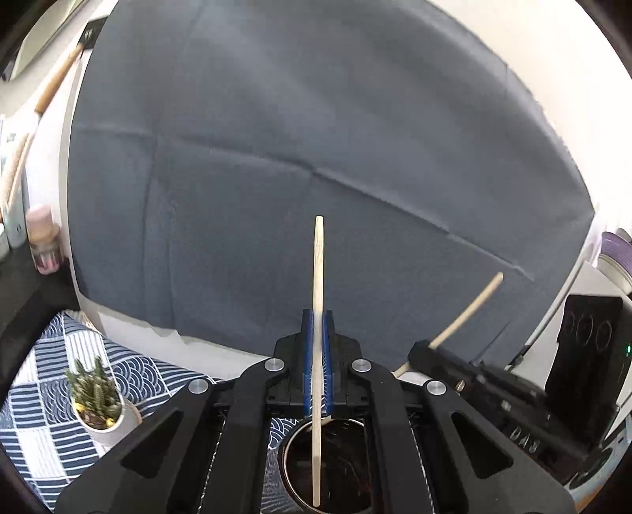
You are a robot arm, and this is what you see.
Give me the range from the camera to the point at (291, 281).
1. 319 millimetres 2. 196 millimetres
1
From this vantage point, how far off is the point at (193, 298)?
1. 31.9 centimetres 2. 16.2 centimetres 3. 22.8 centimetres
1
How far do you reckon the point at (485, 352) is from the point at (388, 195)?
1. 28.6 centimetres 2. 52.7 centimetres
2
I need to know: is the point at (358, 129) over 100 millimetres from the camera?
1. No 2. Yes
2
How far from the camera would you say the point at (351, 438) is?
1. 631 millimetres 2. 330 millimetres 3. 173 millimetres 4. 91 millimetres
3
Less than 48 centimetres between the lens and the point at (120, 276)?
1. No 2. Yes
2
